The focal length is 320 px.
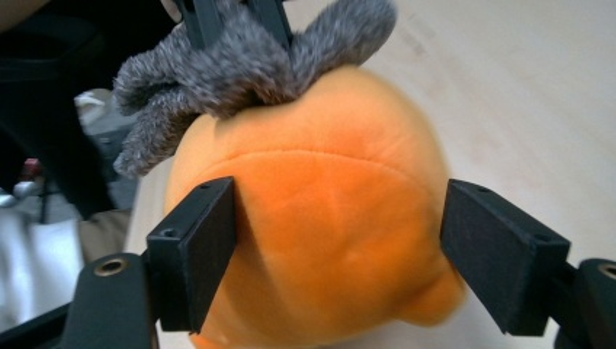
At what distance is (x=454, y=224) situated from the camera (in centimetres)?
9.1

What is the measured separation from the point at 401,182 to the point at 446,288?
0.120ft

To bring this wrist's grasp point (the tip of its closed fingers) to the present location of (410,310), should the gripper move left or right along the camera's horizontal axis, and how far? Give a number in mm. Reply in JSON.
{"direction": "right", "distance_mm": 23}

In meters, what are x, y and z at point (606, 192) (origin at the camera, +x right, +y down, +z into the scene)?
(0.178, 0.011, 0.187)

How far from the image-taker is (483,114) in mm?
243

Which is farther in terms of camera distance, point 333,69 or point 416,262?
point 333,69

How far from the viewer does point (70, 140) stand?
1.282 feet

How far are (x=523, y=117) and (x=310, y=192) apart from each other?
22.3cm

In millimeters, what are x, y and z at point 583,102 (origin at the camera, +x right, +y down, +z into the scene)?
(211, -55, 240)

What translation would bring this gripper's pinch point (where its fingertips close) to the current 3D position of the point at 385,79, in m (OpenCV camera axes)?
(0.062, -0.093, 0.175)

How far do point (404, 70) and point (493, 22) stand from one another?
0.442 ft

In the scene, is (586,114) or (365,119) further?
(586,114)

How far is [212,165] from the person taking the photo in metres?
0.097

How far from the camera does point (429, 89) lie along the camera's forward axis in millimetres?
271

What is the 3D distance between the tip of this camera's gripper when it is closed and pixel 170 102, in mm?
84

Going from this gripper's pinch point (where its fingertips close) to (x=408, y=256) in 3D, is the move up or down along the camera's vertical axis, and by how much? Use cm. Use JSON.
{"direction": "down", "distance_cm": 1.8}

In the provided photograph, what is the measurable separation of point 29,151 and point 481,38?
543mm

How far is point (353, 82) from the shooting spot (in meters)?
0.110

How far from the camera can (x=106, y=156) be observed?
124.4cm

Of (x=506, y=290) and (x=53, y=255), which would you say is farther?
(x=53, y=255)

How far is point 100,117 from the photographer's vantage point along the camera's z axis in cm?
143.8

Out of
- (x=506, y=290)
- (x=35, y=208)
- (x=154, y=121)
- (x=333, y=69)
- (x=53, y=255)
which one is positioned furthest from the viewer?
(x=35, y=208)

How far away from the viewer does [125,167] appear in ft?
0.515

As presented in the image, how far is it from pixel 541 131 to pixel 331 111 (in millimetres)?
195

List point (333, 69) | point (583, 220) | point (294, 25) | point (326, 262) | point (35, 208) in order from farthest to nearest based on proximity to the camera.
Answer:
point (35, 208) → point (294, 25) → point (583, 220) → point (333, 69) → point (326, 262)

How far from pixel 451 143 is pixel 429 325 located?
6.16 inches

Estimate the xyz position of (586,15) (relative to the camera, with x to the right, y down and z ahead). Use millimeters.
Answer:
(288, -165, 326)
